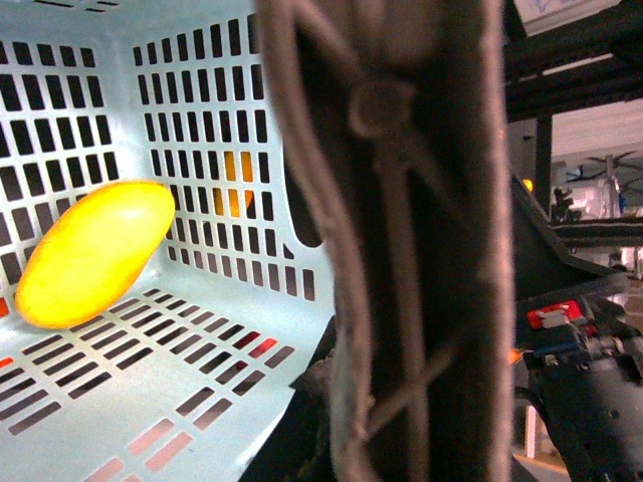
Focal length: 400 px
> Which side should I shove the basket at x=222, y=364 from, left or right, so it slides out of the frame across the more distant side edge?
A) right B) left
B)
> Cropping away the half of the image without the yellow mango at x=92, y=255, which half would be kept, right or left?
A) left B) right
A)
